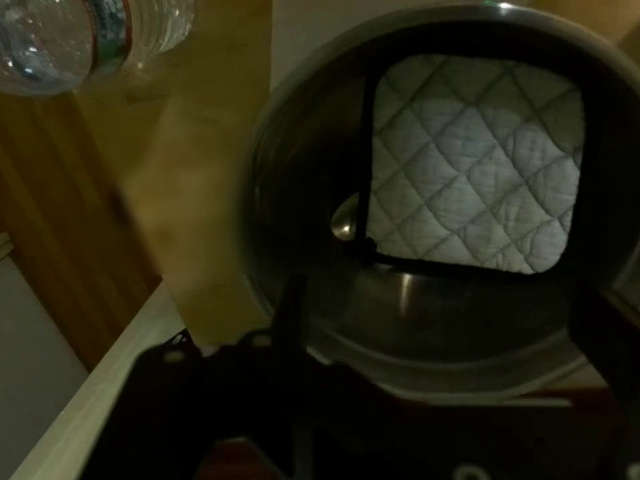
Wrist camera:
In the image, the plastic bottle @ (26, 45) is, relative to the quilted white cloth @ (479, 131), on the left.
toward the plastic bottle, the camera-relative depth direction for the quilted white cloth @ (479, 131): closer
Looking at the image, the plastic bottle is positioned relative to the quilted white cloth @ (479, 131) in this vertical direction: up.
